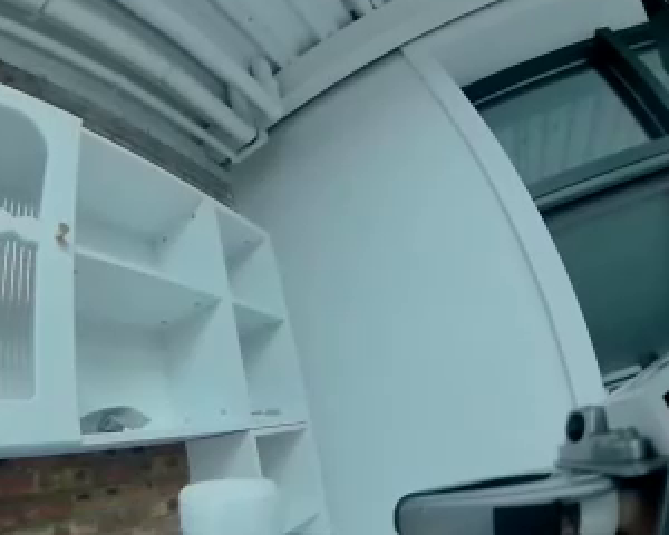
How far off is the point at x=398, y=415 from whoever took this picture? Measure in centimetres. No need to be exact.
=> 107 centimetres.
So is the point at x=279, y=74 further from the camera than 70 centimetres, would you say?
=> Yes.
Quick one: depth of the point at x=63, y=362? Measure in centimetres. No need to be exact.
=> 34 centimetres.
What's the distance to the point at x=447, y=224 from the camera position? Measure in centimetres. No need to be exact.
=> 124 centimetres.
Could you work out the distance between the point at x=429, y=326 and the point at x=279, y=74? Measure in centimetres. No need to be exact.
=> 138 centimetres.
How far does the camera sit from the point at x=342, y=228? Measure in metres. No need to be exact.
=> 1.40 metres.
